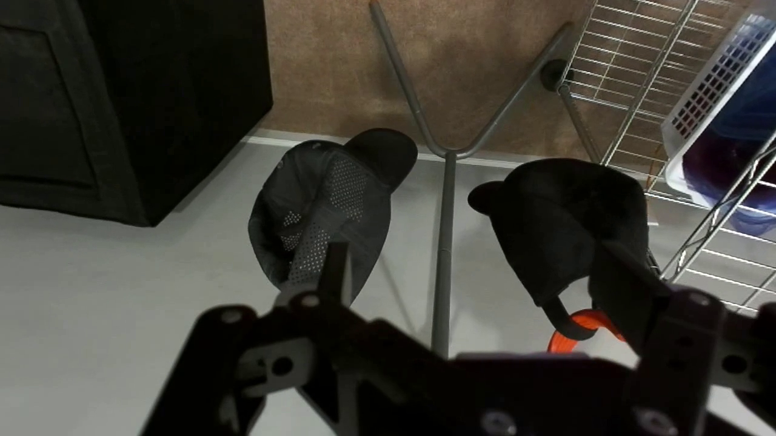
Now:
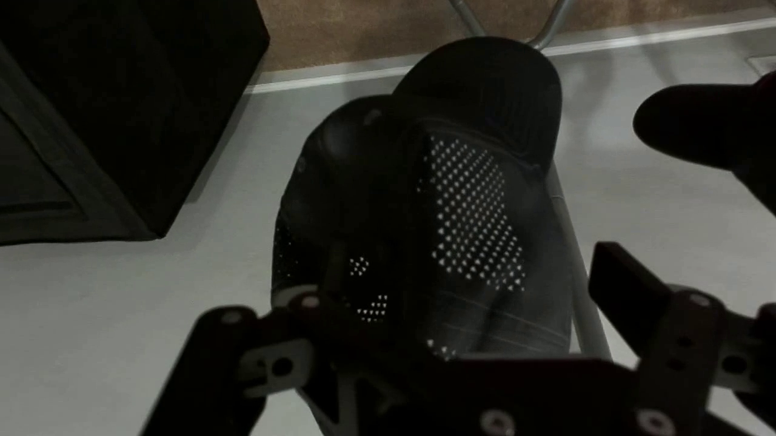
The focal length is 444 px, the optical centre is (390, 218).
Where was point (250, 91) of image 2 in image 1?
[246, 140]
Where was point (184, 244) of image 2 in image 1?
[163, 241]
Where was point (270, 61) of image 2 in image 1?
[269, 121]
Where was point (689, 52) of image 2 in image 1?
hidden
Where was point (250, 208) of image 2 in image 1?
[223, 225]
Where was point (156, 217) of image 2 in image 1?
[153, 208]
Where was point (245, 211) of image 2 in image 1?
[219, 227]
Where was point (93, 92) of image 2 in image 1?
[140, 111]
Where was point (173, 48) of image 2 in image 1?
[200, 95]
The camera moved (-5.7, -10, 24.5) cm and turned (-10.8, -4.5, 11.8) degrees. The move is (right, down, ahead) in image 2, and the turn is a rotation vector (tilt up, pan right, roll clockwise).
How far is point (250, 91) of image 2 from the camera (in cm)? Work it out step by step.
In image 1: (246, 140)
Lens distortion: small
With the camera's turn undone = (246, 140) rotated by (10.8, 4.5, -11.8) degrees = (256, 82)
Shift in y = 82 - 91 = -9 px, too small to triangulate
Depth ≈ 127.2 cm
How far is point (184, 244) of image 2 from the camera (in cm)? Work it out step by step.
In image 1: (163, 241)
Lens distortion: small
With the camera's turn undone = (163, 241) rotated by (10.8, 4.5, -11.8) degrees = (206, 199)
Shift in y = 199 - 244 = -45 px
Pixels from centre = 199 - 218 = -19 px
Depth = (focal length × move down - pixels from centre × move ahead) / shift = (444 × (-10) - (-19) × 24.5) / (-45) = (-4440 - (-465.5)) / (-45) = -3974.5 / (-45) = 88.3 cm
